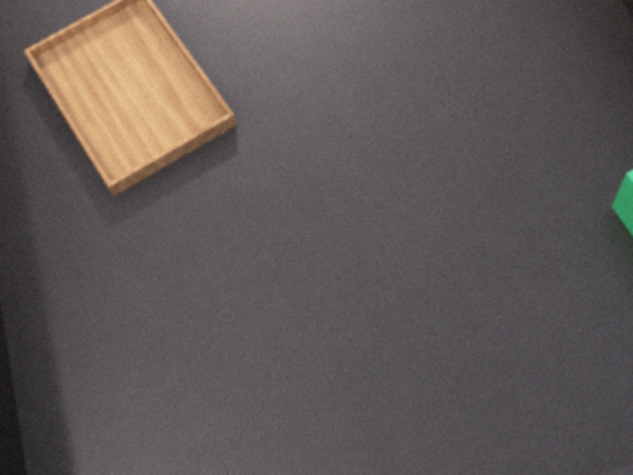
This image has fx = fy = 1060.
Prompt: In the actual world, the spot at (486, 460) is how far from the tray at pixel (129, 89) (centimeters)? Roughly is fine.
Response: Looks like 28 cm.

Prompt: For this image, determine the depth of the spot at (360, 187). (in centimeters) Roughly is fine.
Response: It's 56 cm away.

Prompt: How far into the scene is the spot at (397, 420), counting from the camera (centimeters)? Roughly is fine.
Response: It's 51 cm away.

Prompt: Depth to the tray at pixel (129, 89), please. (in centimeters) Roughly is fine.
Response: The tray at pixel (129, 89) sits about 59 cm away.

